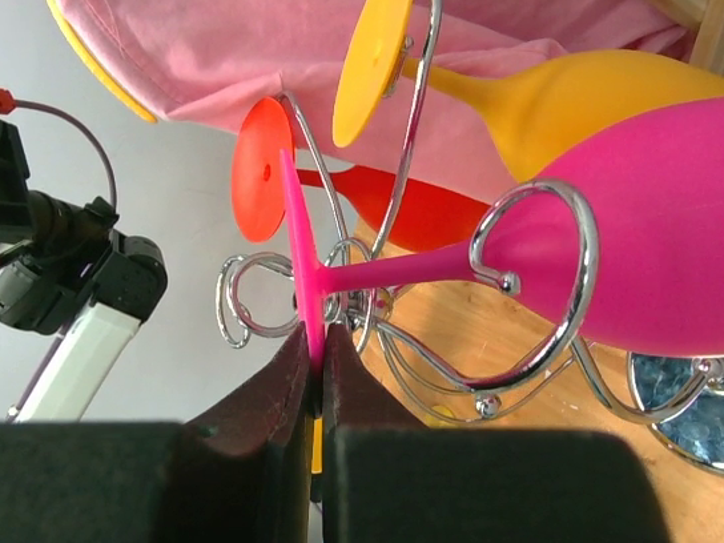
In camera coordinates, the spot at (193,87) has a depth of 10.6 inches.
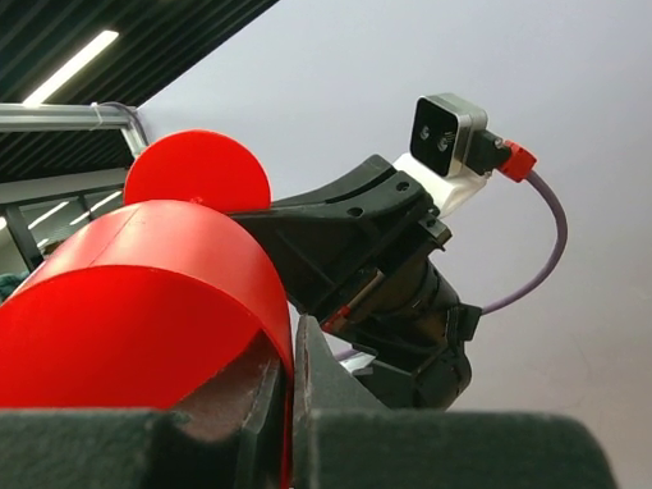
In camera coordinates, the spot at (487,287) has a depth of 29.9 inches.
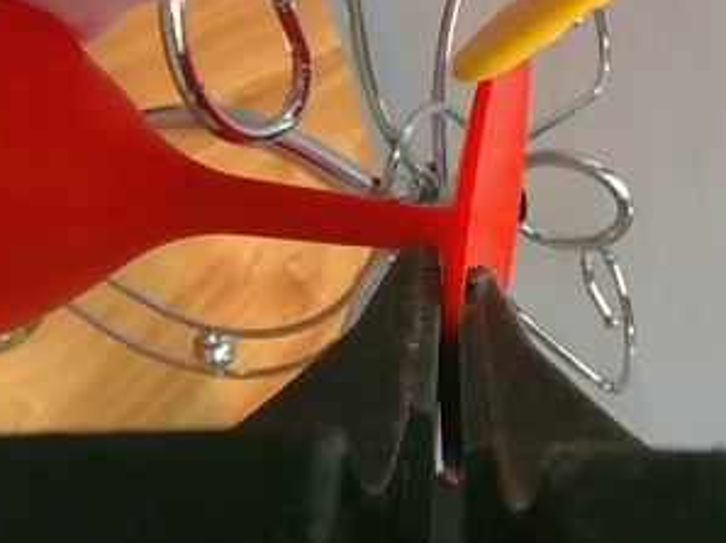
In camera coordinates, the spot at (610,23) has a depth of 28.9 inches.
